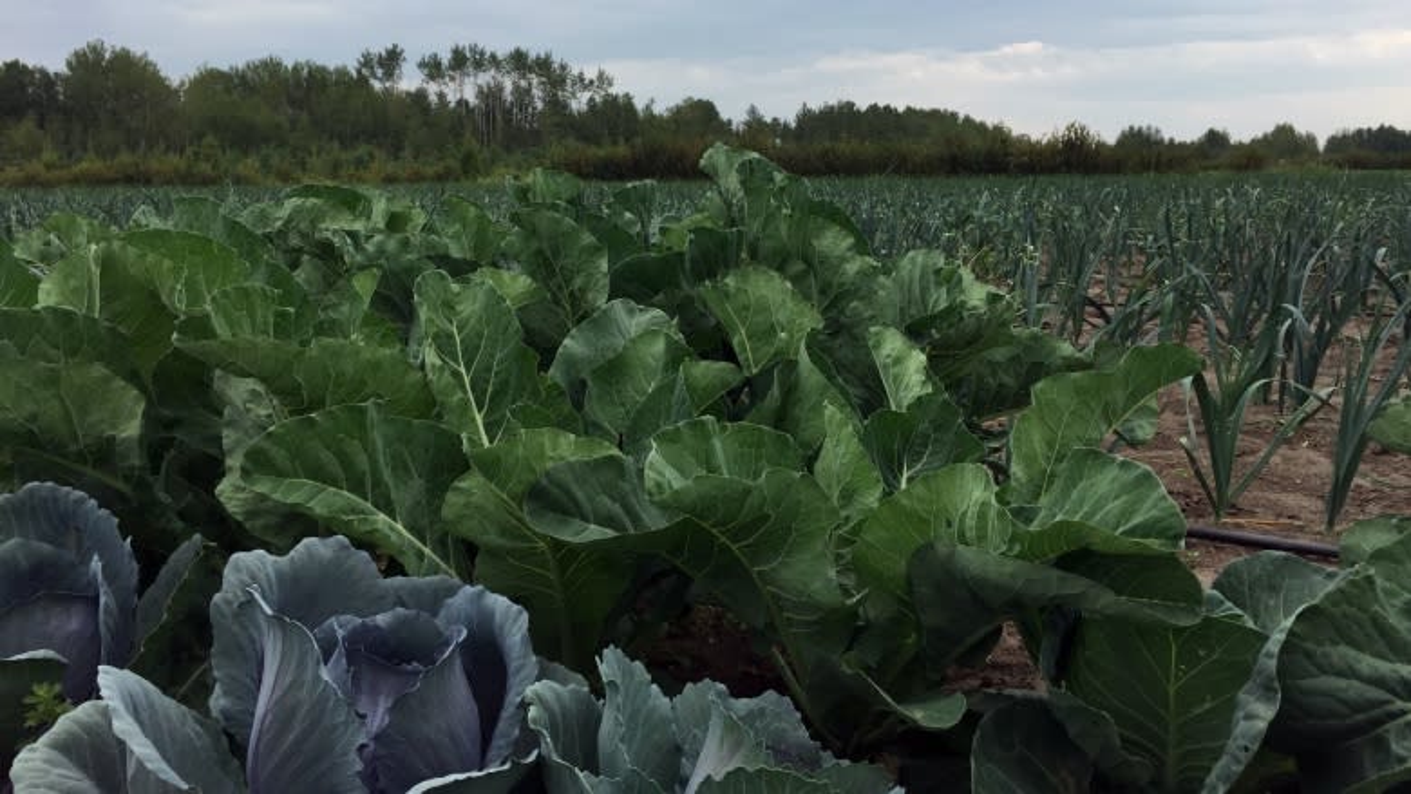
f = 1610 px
**Question:** please estimate depth for the surface at (1187,630)
In metres, please.
**Answer:** 1.69 m

**Question:** does the camera sit more than 4 m from the surface at (1030,359)
**Answer:** no

**Question:** Between the large green leaf at (1021,590) and the leek plant at (1231,415), what's the distance? In metres, please.
**Answer:** 1.78 m

**Question:** Quick one: depth of the leek plant at (1231,415)? In metres, please.
**Answer:** 3.33 m

**Question:** Is the camera more than 6 m away from the black irrigation hose?
**Answer:** no

**Question:** Is the large green leaf at (1021,590) nearer than 0.79 m to the camera or not?
**Answer:** no

